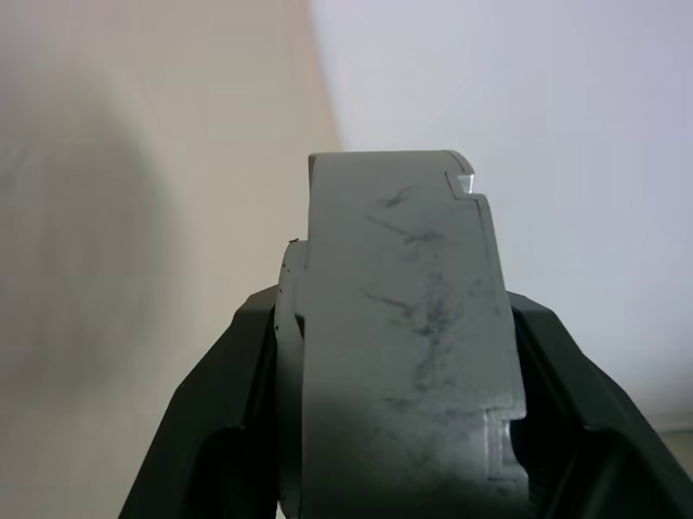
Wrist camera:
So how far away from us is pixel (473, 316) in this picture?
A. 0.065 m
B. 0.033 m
A
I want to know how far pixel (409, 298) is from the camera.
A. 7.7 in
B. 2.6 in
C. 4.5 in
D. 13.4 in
B
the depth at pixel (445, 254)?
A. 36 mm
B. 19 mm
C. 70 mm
C
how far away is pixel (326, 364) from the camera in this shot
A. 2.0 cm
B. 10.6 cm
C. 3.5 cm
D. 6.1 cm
D
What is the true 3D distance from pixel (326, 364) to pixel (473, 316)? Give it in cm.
2.3 cm.
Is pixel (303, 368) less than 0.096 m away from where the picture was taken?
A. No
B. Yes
B
